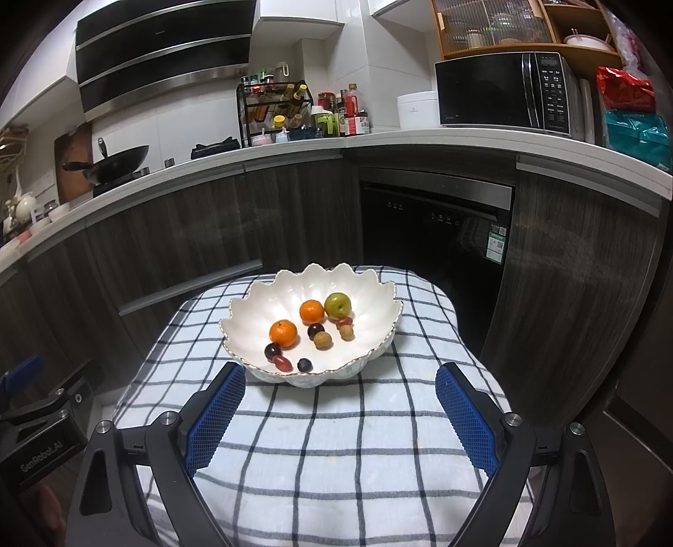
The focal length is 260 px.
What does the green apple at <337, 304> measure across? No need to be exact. ~2 inches.
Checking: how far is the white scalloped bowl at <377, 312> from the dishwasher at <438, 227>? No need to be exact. ~14 inches.
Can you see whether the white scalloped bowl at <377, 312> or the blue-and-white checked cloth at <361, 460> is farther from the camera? The white scalloped bowl.
